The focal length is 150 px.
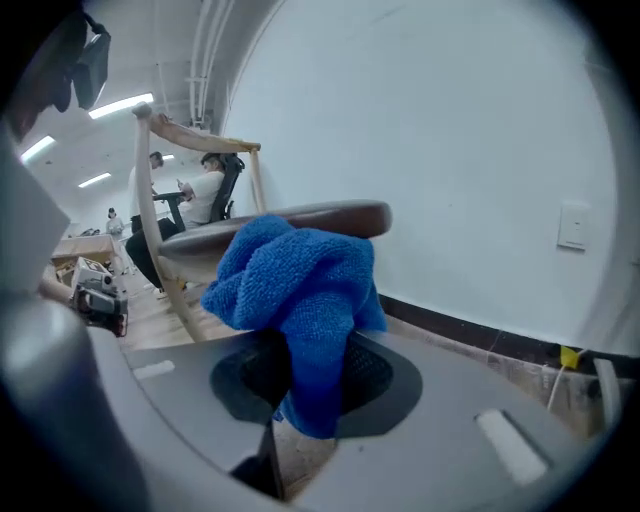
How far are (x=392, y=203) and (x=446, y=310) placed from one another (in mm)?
367

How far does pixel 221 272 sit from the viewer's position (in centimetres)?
7.5

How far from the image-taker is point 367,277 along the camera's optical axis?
0.270ft

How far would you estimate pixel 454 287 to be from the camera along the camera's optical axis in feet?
1.088

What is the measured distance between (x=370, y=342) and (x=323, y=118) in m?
0.756

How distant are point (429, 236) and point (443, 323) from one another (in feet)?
0.918

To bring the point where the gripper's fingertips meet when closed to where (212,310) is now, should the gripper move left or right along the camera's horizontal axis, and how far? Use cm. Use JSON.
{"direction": "left", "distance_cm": 5.3}

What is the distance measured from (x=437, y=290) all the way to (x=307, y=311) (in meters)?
0.470

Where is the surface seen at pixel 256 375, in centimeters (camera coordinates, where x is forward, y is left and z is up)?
(6.0, 3.3, -6.4)

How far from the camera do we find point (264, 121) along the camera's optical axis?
90.1cm

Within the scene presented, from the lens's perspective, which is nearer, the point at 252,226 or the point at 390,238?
the point at 252,226

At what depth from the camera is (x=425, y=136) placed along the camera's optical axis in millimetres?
285

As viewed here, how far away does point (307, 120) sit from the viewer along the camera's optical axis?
0.591m

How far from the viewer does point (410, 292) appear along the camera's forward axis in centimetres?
44.6

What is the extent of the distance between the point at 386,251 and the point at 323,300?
1.514 feet

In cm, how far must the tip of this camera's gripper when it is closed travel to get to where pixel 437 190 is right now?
42.0

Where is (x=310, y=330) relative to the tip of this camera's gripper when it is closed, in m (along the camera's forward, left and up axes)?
(-0.033, -0.001, 0.010)

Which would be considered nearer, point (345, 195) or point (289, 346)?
point (289, 346)

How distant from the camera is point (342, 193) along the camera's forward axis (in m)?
0.567

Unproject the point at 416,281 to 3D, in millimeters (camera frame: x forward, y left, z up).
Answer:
(423, -300, -100)

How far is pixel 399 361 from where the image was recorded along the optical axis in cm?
5.4

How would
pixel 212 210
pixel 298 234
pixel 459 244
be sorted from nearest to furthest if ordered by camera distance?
pixel 298 234 → pixel 459 244 → pixel 212 210

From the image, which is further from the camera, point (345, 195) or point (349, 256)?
point (345, 195)

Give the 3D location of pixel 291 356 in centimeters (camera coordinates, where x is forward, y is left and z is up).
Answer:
(7.8, 1.8, -6.4)

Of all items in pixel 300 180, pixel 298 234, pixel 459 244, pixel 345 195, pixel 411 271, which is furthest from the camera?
pixel 300 180

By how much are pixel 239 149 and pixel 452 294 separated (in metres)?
0.781

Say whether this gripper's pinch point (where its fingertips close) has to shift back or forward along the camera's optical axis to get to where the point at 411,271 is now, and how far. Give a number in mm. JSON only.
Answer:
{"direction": "forward", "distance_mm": 324}
